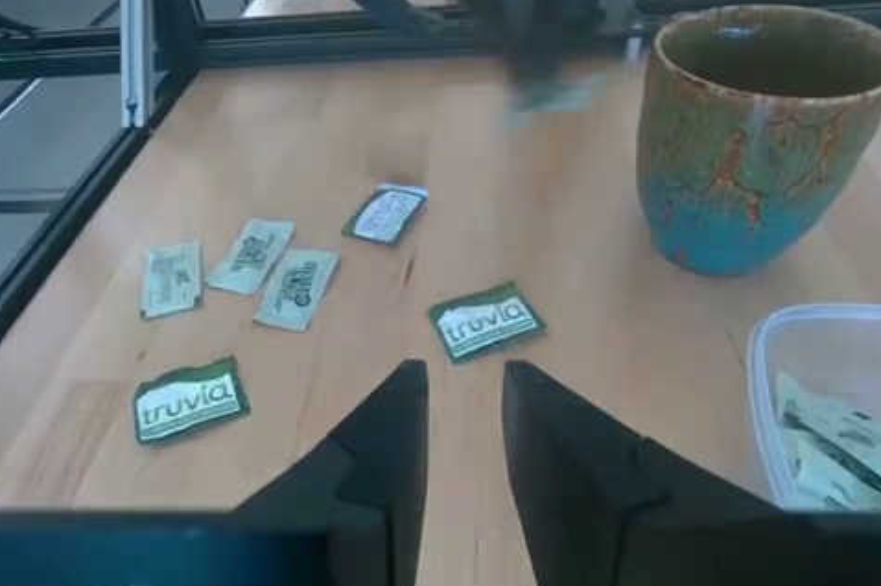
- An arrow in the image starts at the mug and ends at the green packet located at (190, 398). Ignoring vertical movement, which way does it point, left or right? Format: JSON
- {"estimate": "left"}
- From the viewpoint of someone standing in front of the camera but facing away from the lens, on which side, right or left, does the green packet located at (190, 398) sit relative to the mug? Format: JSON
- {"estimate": "left"}
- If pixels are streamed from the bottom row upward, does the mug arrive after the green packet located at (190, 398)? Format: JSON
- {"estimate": "yes"}
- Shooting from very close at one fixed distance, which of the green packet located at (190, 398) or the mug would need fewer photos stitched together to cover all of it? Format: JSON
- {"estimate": "the green packet"}
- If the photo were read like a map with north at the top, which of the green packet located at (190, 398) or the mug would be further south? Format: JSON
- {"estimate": "the green packet"}
